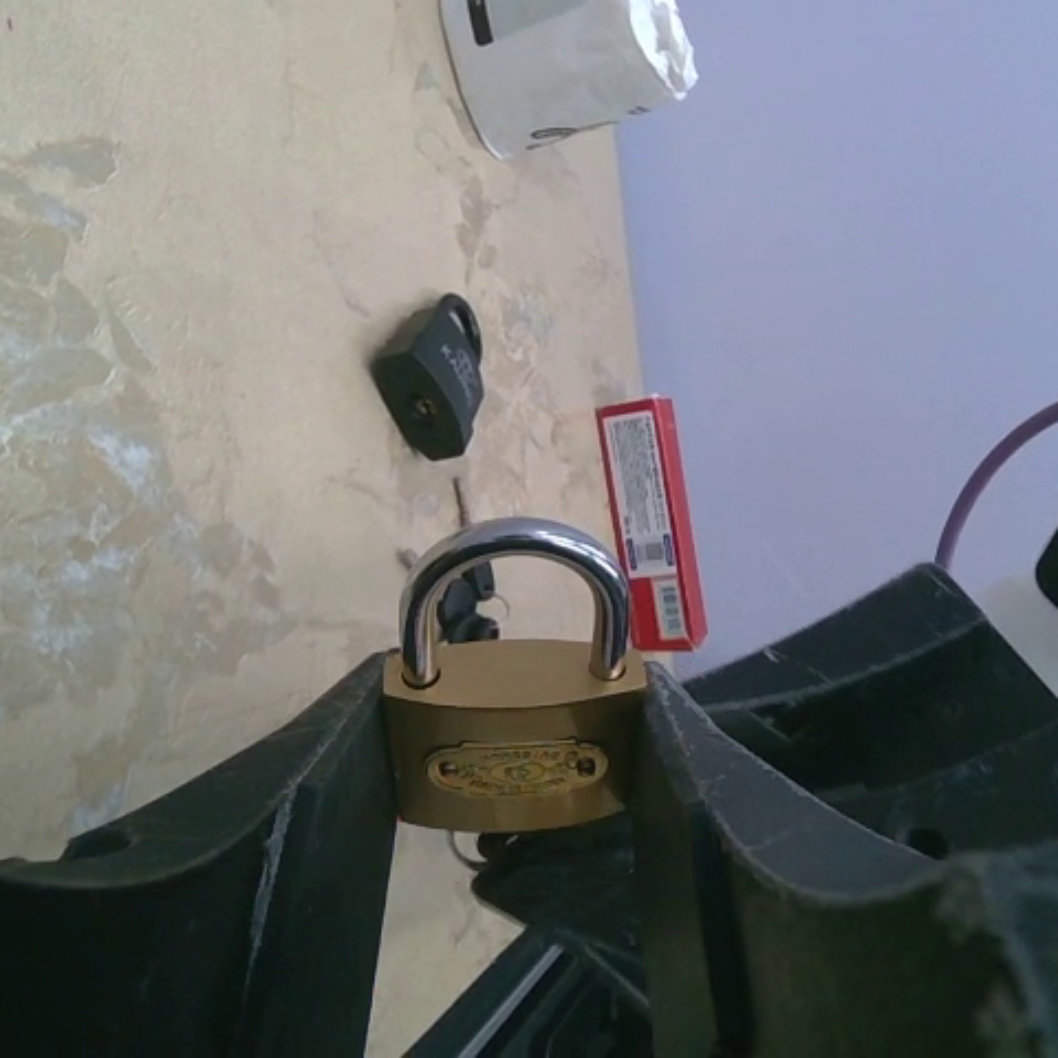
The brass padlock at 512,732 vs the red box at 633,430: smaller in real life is the brass padlock.
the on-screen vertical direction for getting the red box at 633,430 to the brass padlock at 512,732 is down
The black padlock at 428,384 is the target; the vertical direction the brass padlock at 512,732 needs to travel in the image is up.
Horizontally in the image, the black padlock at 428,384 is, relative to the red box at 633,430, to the left.
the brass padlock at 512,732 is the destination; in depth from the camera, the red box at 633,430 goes closer
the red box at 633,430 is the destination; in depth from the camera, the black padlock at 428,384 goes farther
